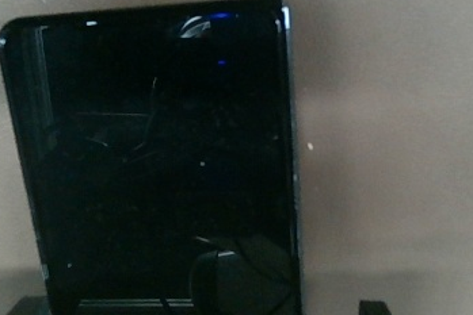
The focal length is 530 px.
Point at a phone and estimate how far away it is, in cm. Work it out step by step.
Pixel: (153, 112)
Edges: (35, 233), (297, 220)
Size in the image = sqrt((297 - 35)^2 + (233 - 220)^2) = 262 px
Real size ≈ 6.8 cm
Distance from the camera = focal length * real size / size in the image = 530 * 6.8 / 262 = 13.8 cm
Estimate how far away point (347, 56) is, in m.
0.14
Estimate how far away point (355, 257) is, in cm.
15.5
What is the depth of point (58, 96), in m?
0.12
